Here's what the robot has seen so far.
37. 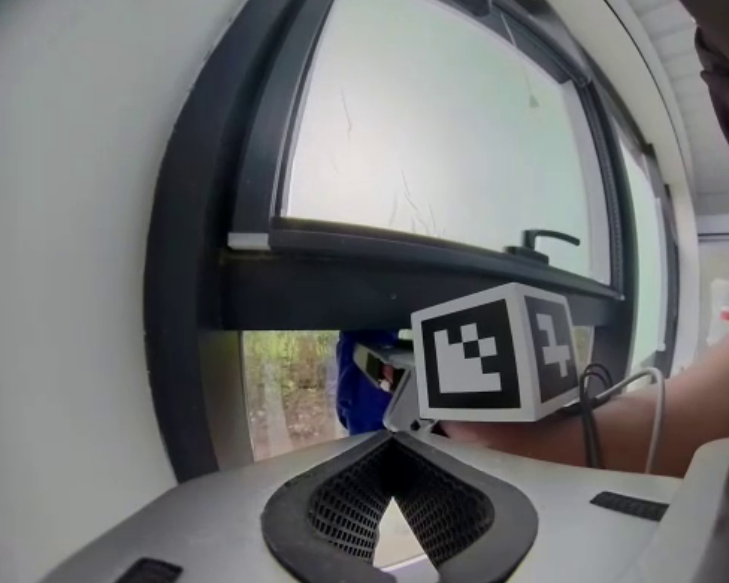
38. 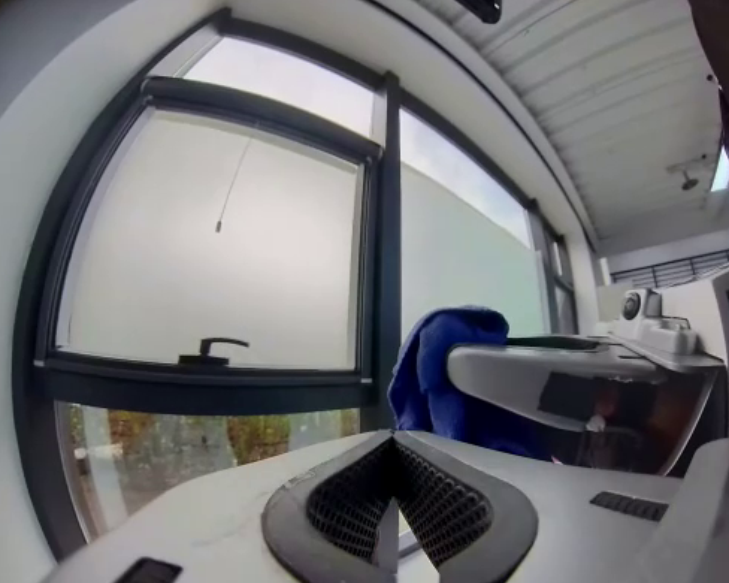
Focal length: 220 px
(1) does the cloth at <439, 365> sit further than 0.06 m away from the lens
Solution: Yes
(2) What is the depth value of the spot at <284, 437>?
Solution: The distance between the camera and the spot at <284, 437> comes out to 0.547 m.
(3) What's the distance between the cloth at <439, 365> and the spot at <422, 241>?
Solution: The straight-line distance between the cloth at <439, 365> and the spot at <422, 241> is 0.861 m.
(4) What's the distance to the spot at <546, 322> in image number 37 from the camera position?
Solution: The spot at <546, 322> in image number 37 has a depth from the camera of 0.089 m.
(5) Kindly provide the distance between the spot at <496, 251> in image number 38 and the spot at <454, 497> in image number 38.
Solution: A straight line from the spot at <496, 251> in image number 38 to the spot at <454, 497> in image number 38 would be 1.484 m long.
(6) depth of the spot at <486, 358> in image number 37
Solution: The z-distance from the camera to the spot at <486, 358> in image number 37 is 0.089 m.
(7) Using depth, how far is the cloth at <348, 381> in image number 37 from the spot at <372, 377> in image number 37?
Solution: Between the cloth at <348, 381> in image number 37 and the spot at <372, 377> in image number 37, the distance is 0.057 m.
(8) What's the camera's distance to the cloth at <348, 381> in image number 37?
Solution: The picture puts the cloth at <348, 381> in image number 37 at a depth of 0.237 m.
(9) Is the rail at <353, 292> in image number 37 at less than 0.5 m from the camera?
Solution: Yes
